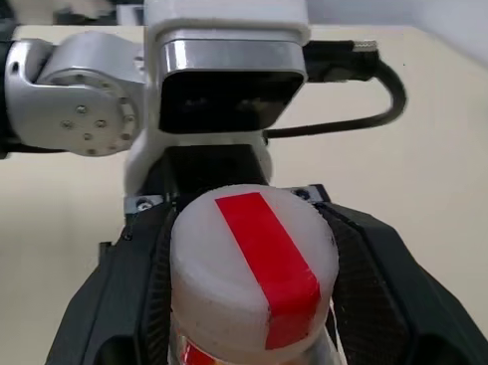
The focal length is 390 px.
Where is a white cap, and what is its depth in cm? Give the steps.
Position in the image: (255, 254)
Opposite edges: (254, 185), (254, 364)
Apparent size = 364 − 185 = 179 px
Actual size ≈ 4.1 cm
Depth = focal length × actual size / apparent size = 390 × 4.1 / 179 = 8.9 cm
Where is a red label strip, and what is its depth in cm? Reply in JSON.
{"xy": [290, 286], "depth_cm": 7.7}
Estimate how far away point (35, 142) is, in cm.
20.1
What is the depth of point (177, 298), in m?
0.08
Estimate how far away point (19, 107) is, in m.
0.19
